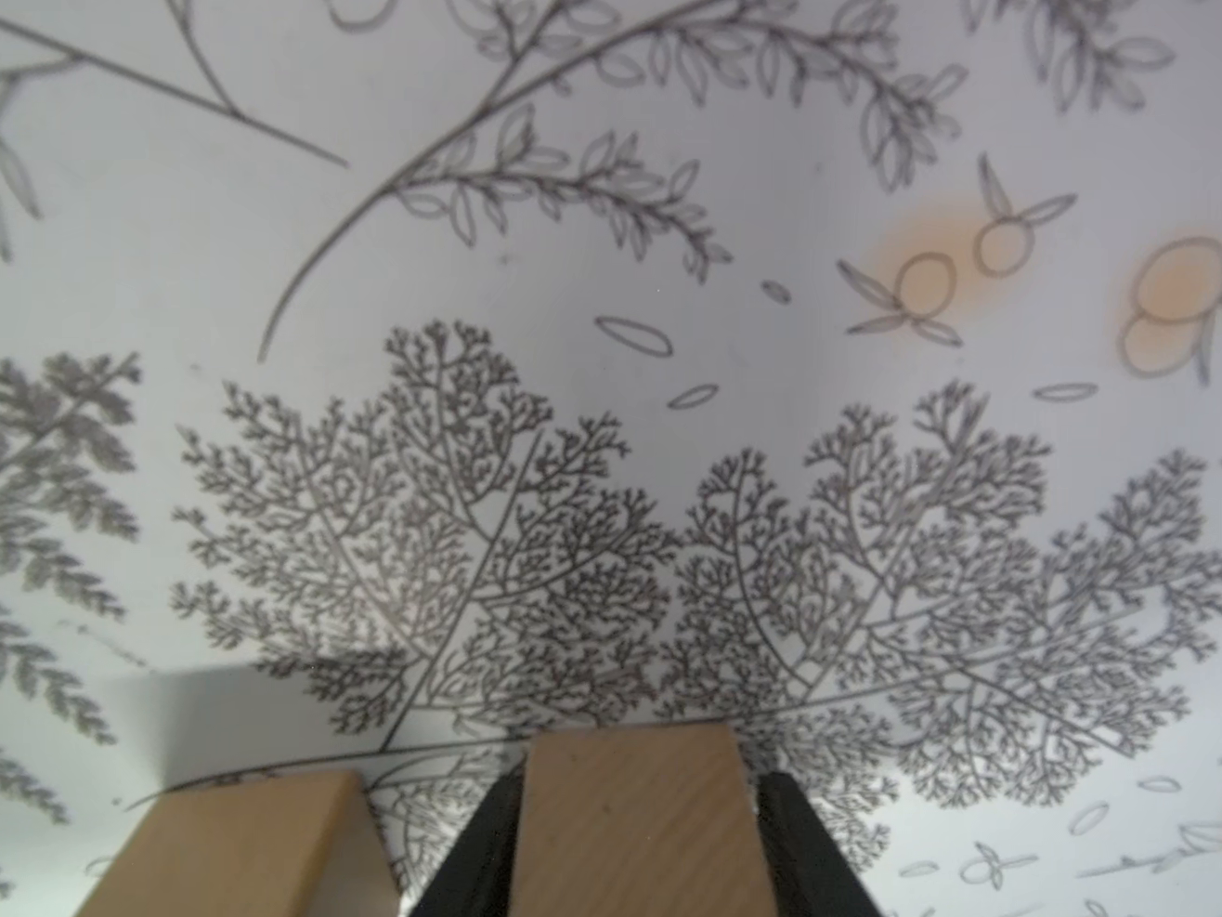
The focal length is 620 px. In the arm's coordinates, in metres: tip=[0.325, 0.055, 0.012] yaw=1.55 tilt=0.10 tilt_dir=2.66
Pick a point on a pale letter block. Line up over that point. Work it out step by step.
Pale letter block: pixel (632, 845)
Where the gripper would land: (638, 803)
Error right in the picture: about -0.001 m
Error up in the picture: about 0.012 m (as if seen from straight overhead; perspective puts the point's pixel below the landing spot)
Picture right, in the arm's axes = (cos(yaw), sin(yaw)) = (cos(1.55), sin(1.55)) = (0.021, 1.000)
Picture up, in the arm's axes = (-sin(yaw), cos(yaw)) = (-1.000, 0.021)
Move = error right * picture right + error up * picture up = -0.001 * (0.021, 1.000) + 0.012 * (-1.000, 0.021) = (-0.012, -0.001) m
Target = tip + move = (0.325, 0.055) + (-0.012, -0.001) = (0.313, 0.054) m
Length of the move = sqrt((-0.012)^2 + (-0.001)^2) = 0.012 m
Lined up before the move (within 0.02 m)? 0.012 < 0.02, so yes
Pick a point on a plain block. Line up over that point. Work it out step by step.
Plain block: pixel (234, 886)
Where the gripper would land: (638, 803)
Error right in the picture: about -0.050 m
Error up in the picture: about 0.008 m (as if seen from straight overhead; perspective puts the point's pixel below the landing spot)
Picture right, in the arm's axes = (cos(yaw), sin(yaw)) = (cos(1.55), sin(1.55)) = (0.021, 1.000)
Picture up, in the arm's axes = (-sin(yaw), cos(yaw)) = (-1.000, 0.021)
Move = error right * picture right + error up * picture up = -0.050 * (0.021, 1.000) + 0.008 * (-1.000, 0.021) = (-0.009, -0.050) m
Target = tip + move = (0.325, 0.055) + (-0.009, -0.050) = (0.316, 0.005) m
Length of the move = sqrt((-0.009)^2 + (-0.050)^2) = 0.051 m
Lined up before the move (within 0.02 m)? 0.051 >= 0.02, so no
